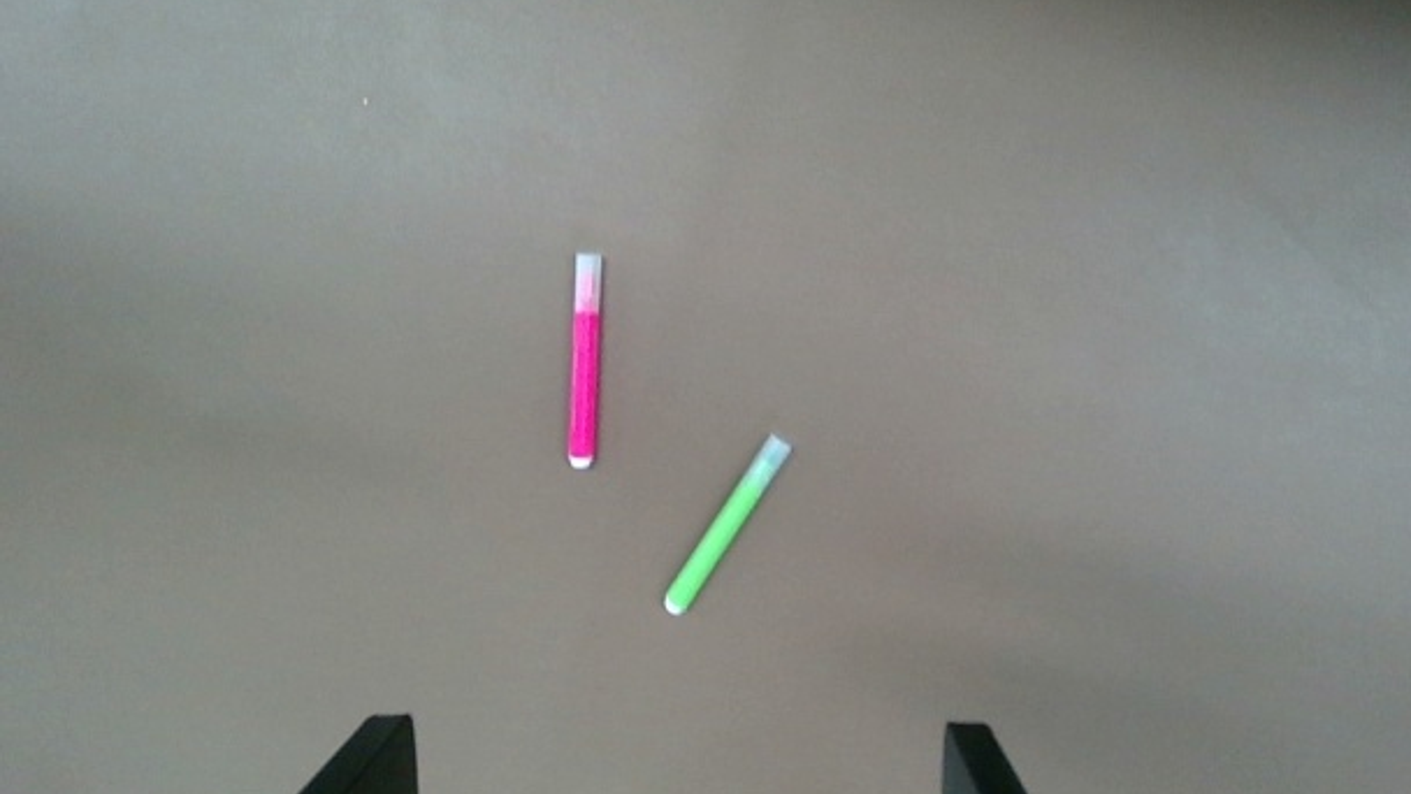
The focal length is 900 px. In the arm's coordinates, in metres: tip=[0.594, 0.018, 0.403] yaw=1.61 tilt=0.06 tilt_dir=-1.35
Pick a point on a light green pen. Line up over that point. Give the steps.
Light green pen: pixel (776, 449)
Going straight down, the gripper lands at: (763, 429)
Error right in the picture: about 0.008 m
Error up in the picture: about -0.012 m
Picture right, in the arm's axes = (cos(yaw), sin(yaw)) = (cos(1.61), sin(1.61)) = (-0.039, 0.999)
Picture up, in the arm's axes = (-sin(yaw), cos(yaw)) = (-0.999, -0.039)
Move = error right * picture right + error up * picture up = 0.008 * (-0.039, 0.999) + (-0.012) * (-0.999, -0.039) = (0.012, 0.008) m
Goal = tip + move = (0.594, 0.018) + (0.012, 0.008) = (0.606, 0.026) m
Length of the move = sqrt(0.012^2 + 0.008^2) = 0.014 m
Lined up before moving (within 0.02 m)? 0.014 < 0.02, so yes
